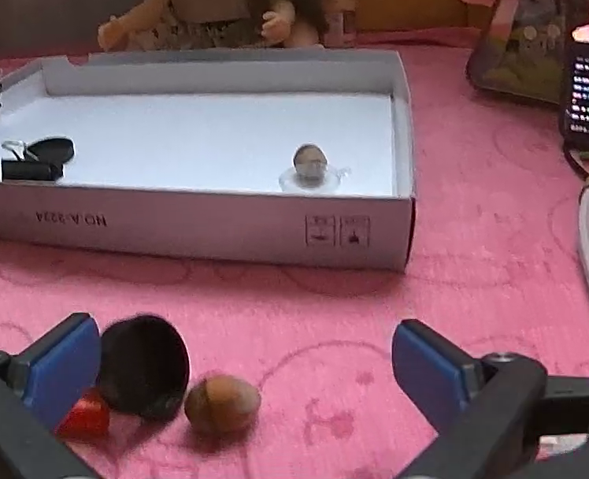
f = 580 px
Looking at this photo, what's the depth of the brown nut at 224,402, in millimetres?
Approx. 172 millimetres.
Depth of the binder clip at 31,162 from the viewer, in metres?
Approx. 0.31 metres.
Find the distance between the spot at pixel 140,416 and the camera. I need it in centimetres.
Approx. 18 centimetres.
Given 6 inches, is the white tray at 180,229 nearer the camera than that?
No.
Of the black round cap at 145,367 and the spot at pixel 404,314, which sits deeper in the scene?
The spot at pixel 404,314.
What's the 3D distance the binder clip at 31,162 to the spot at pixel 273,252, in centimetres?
Approx. 16 centimetres.
